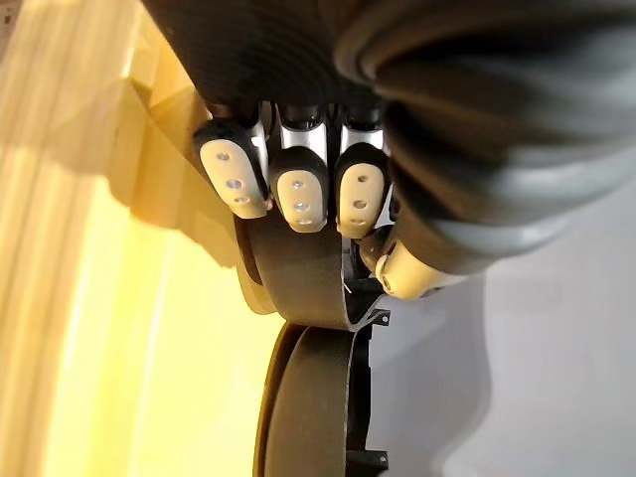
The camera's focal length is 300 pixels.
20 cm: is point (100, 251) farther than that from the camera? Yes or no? No.
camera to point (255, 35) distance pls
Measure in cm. I'd say 6.5 cm.
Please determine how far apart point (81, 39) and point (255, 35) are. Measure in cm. Close to 6.6 cm.
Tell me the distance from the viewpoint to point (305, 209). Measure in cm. 10.9 cm.
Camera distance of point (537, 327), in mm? 711 mm.
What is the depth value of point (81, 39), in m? Approximately 0.088 m.
